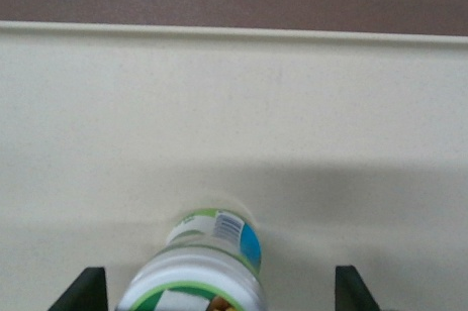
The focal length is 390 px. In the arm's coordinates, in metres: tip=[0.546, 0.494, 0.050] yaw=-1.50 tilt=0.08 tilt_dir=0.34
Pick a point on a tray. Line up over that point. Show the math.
Tray: pixel (404, 156)
Going straight down, the gripper lands at: (222, 269)
Offset right in the image ~ 0.094 m
Offset up in the image ~ 0.037 m
Image right, in the arm's axes = (cos(yaw), sin(yaw)) = (cos(-1.50), sin(-1.50)) = (0.071, -0.997)
Image up, in the arm's axes = (-sin(yaw), cos(yaw)) = (0.997, 0.071)
Move = offset right * image right + offset up * image up = 0.094 * (0.071, -0.997) + 0.037 * (0.997, 0.071) = (0.044, -0.091) m
Goal = tip + move = (0.546, 0.494) + (0.044, -0.091) = (0.590, 0.403) m
Length of the move = sqrt(0.044**2 + (-0.091)**2) = 0.101 m
Lined up already (within 0.02 m)? 0.101 >= 0.02, so no
